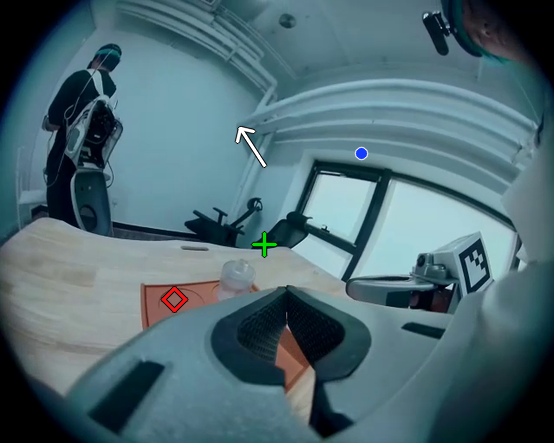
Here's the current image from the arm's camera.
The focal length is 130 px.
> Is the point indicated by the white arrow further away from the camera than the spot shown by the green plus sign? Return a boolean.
True
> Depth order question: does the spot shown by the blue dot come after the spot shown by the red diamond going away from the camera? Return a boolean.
True
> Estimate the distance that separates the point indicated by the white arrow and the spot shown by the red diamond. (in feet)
7.7 feet.
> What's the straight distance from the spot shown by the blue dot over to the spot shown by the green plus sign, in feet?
4.3 feet.
